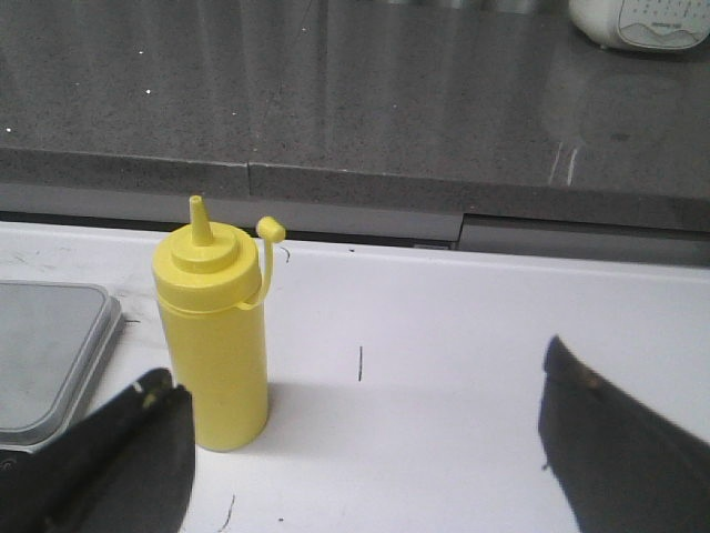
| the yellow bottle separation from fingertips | 20 centimetres |
